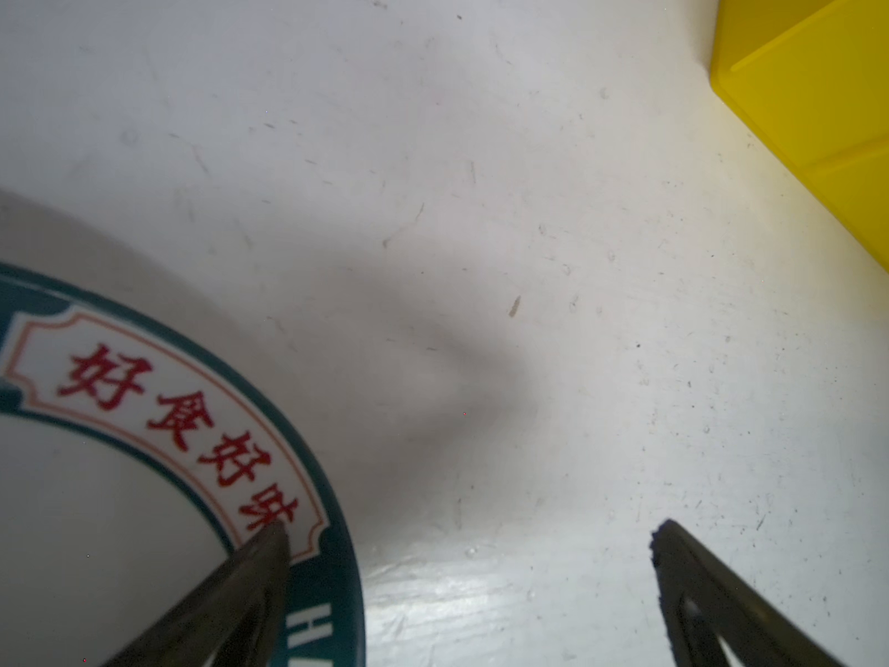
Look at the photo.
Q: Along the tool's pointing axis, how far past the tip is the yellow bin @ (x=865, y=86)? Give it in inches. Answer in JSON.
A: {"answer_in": 5.8}
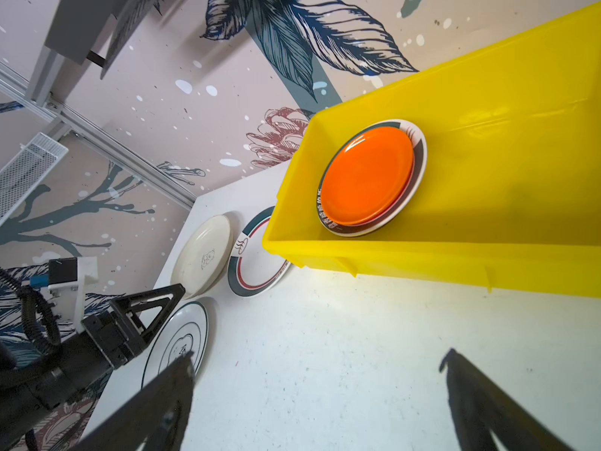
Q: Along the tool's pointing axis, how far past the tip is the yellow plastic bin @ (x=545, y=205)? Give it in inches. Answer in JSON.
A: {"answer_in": 6.8}
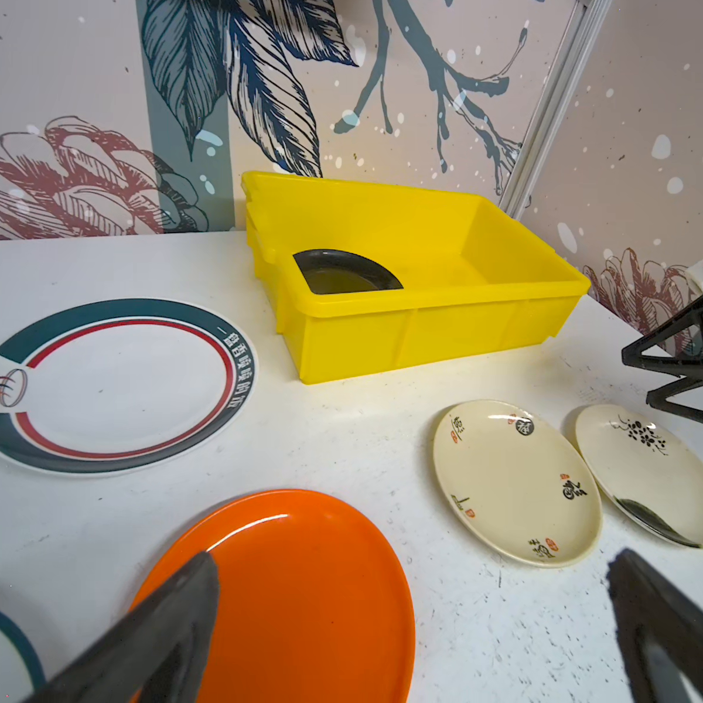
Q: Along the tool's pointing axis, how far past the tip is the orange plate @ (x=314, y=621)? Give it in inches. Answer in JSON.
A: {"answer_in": 3.1}
